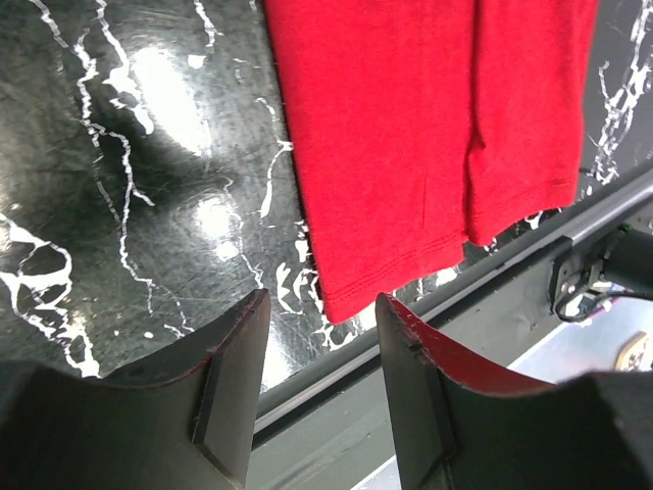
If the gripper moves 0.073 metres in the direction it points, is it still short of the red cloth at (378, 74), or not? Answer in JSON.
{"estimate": true}
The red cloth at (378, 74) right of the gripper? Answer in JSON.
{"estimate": true}
